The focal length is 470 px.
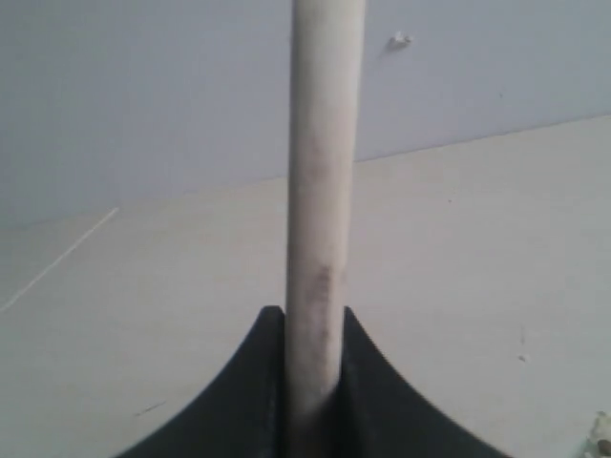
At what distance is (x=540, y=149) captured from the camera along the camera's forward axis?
45.1 cm

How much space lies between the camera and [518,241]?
351mm

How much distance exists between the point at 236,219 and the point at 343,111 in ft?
1.670

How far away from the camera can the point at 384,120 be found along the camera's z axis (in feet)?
1.770

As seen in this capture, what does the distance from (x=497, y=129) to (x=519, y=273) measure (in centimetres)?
22.9

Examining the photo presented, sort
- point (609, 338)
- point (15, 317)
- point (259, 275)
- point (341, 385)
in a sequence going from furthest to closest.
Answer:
point (15, 317)
point (259, 275)
point (609, 338)
point (341, 385)

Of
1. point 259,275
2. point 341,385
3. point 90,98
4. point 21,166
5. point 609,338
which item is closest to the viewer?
point 341,385

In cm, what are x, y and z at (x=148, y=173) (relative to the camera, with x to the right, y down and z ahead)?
(-23.8, -5.8, 72.4)

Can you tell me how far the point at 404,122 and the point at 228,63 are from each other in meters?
0.223

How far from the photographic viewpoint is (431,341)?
301 mm

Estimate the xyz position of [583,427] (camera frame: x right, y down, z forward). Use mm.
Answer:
(131, 101, 221)

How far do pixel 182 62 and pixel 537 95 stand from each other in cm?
40.8

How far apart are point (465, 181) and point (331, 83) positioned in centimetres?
40.9

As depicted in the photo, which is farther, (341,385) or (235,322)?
(235,322)

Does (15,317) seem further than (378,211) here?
Yes

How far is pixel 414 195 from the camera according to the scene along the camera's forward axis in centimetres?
46.4

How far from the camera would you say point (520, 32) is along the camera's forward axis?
446 mm

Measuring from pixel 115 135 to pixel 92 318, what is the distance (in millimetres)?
309

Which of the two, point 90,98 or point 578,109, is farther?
point 90,98

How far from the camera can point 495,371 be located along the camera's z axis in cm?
26.5

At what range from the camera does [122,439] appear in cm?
33.0

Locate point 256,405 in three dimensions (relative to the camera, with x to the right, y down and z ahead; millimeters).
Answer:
(-7, 31, 75)

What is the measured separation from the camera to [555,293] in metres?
0.297
